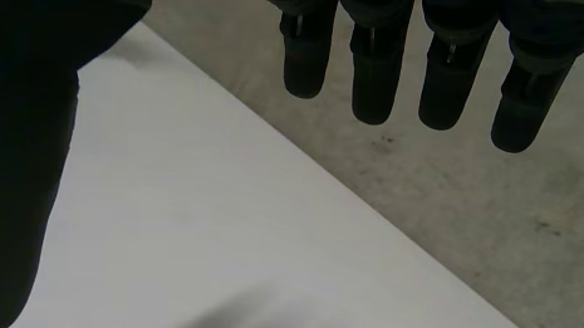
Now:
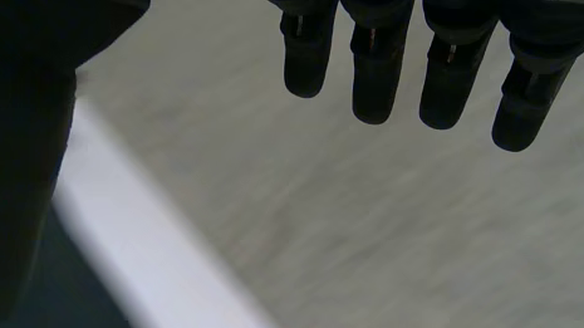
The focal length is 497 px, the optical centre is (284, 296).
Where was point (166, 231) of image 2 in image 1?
[172, 61]
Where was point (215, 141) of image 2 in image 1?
out of view
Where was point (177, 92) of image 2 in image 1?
out of view
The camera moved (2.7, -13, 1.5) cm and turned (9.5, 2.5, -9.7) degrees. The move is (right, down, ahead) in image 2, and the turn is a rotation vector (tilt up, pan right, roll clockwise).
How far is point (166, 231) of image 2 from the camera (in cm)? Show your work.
In image 1: (172, 61)
Lens distortion: small
Without the rotation = (172, 61) rotated by (-9.5, -2.5, 9.7) degrees = (189, 137)
Disparity in y = 137 − 231 = -94 px
Pixels from centre = 137 − 296 = -159 px
Depth = (focal length × move down − pixels from centre × move ahead) / disparity = (497 × (-13) − (-159) × 1.5) / (-94) = (-6461 − (-238.5)) / (-94) = -6222.5 / (-94) = 66.2 cm
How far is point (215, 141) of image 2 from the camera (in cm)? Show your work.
In image 1: out of view, so can't triangulate
Depth ≈ 68.0 cm
